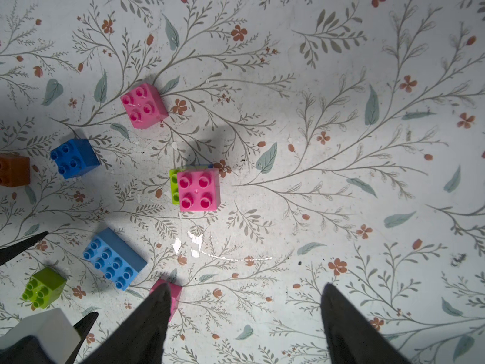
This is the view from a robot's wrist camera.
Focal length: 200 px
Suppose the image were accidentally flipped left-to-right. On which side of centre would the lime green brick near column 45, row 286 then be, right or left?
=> Right.
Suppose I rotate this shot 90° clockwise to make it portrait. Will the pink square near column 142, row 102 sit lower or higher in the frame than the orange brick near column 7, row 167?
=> Lower.
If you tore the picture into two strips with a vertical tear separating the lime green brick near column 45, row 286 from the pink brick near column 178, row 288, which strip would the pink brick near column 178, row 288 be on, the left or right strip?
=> Right.
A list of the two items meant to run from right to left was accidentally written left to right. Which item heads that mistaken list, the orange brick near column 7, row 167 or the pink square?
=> The orange brick.
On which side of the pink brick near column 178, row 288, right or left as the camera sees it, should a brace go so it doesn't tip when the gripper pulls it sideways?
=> Right.
